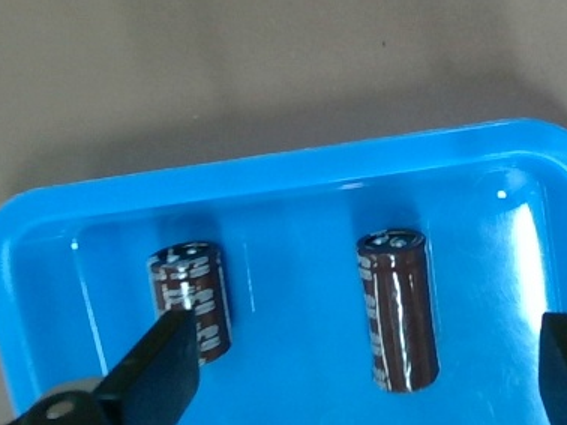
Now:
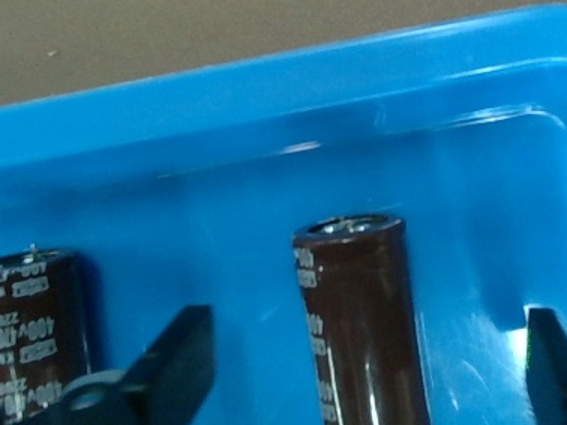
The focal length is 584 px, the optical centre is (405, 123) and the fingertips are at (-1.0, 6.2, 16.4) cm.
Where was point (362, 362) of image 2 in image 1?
[398, 324]
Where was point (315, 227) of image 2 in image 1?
[369, 239]
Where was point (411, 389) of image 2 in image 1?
[427, 338]
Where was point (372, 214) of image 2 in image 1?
[405, 227]
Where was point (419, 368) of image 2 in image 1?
[431, 325]
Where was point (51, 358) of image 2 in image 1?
[212, 311]
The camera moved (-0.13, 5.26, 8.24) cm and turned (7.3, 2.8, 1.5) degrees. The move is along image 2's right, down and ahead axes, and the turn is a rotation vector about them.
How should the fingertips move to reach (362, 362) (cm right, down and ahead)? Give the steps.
In image 1: (398, 324)
Lens distortion: small
With the camera's turn undone = (398, 324) rotated by (-7.3, -2.8, -1.5) degrees = (375, 412)
Parallax in y = 412 - 362 = 50 px
Pixels from centre = 412 - 123 = 289 px
Depth = (focal length · move down - pixels from centre · move ahead) / parallax = (584 · 5.26 - 289 · 8.24) / 50 = (3071.84 - 2381.36) / 50 = 690.48 / 50 = 13.8 cm
Right of the camera = (x - centre x) · depth / focal length = (362 - 405) · 13.8 / 584 = -1.0 cm
Down from the camera = (y - centre y) · depth / focal length = (362 - 123) · 13.8 / 584 = 5.6 cm
From the fingertips = (right, down, depth) - fingertips = (-1.0, 5.6, 13.8) - (-1.0, 6.2, 16.4) = (0.0, -0.6, -2.6) cm
If I closed now, would that point be between the fingertips? maybe
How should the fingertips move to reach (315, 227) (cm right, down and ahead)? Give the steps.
In image 1: (369, 239)
Lens distortion: small
With the camera's turn undone = (369, 239) rotated by (-7.3, -2.8, -1.5) degrees = (343, 321)
Parallax in y = 321 - 227 = 94 px
Pixels from centre = 321 - 123 = 198 px
Depth = (focal length · move down - pixels from centre · move ahead) / parallax = (584 · 5.26 - 198 · 8.24) / 94 = (3071.84 - 1631.52) / 94 = 1440.32 / 94 = 15.3 cm
Right of the camera = (x - centre x) · depth / focal length = (315 - 405) · 15.3 / 584 = -2.4 cm
Down from the camera = (y - centre y) · depth / focal length = (227 - 123) · 15.3 / 584 = 2.7 cm
From the fingertips = (right, down, depth) - fingertips = (-2.4, 2.7, 15.3) - (-1.0, 6.2, 16.4) = (-1.4, -3.5, -1.1) cm
If I closed now, would that point be between the fingertips? no
